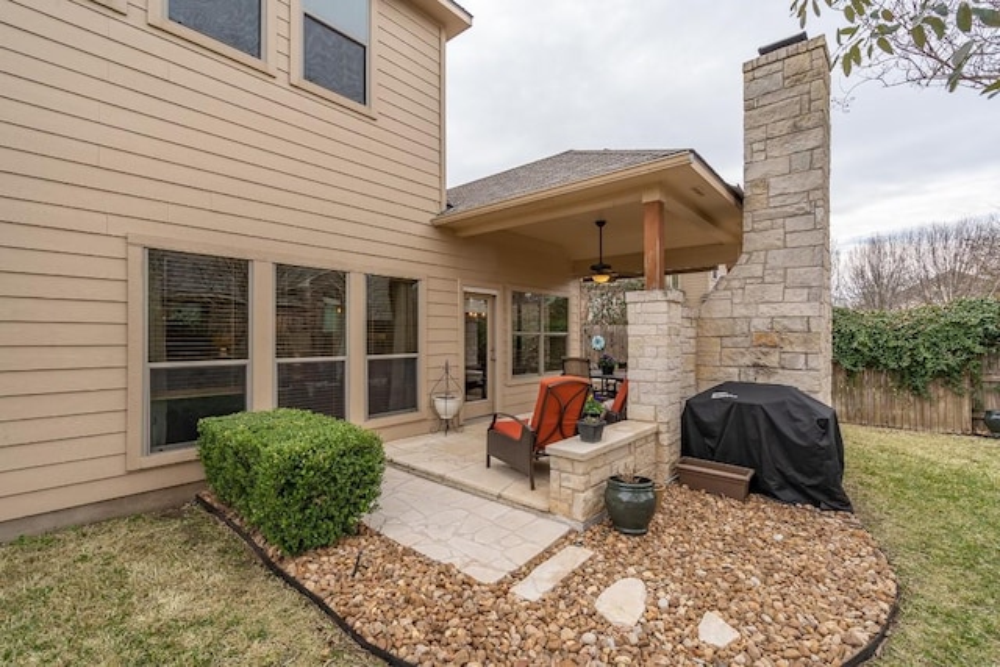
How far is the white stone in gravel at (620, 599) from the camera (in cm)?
261.1
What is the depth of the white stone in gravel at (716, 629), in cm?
237.8
